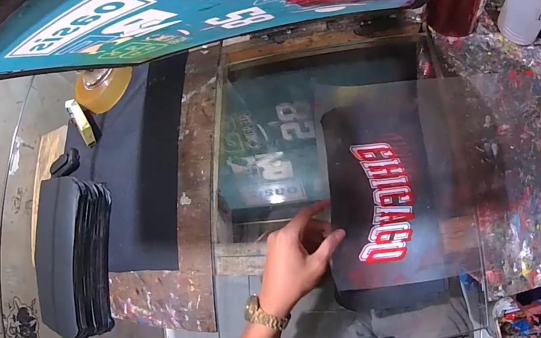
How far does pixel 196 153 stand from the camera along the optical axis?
549 millimetres

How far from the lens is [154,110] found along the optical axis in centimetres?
60.8

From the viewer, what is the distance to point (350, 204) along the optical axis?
43.4cm

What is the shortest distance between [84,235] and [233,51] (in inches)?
17.82

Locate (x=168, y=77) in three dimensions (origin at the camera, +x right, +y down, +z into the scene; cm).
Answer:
(-21.5, -18.1, 62.3)

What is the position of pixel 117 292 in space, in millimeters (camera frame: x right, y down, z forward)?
(-298, 233, 535)

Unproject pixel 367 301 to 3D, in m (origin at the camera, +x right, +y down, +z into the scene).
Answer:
(0.125, 0.184, 0.403)

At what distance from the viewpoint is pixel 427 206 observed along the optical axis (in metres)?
0.414

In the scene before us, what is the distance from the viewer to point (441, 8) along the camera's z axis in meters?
0.437

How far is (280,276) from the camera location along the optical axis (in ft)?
1.226

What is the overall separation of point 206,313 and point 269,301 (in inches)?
6.14

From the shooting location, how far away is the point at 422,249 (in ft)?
1.302

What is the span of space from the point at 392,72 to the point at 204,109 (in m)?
0.364

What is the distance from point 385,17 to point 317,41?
13.6 centimetres

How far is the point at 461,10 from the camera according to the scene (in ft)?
1.359

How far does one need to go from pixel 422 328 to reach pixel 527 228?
0.218 metres

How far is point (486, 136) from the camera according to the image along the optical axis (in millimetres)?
409
